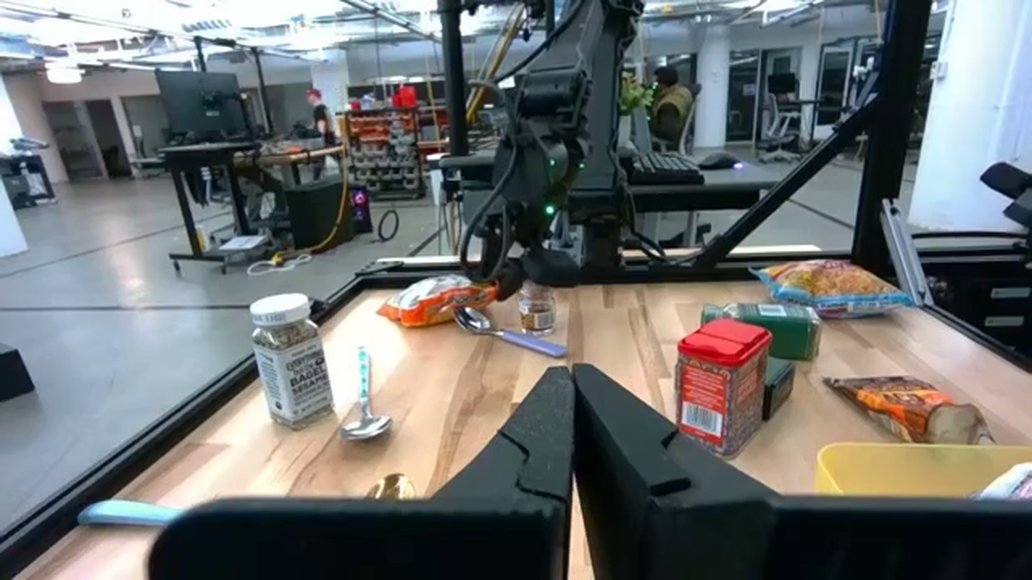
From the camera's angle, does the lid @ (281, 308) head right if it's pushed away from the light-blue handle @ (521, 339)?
No
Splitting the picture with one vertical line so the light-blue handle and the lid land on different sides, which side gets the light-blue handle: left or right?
Right
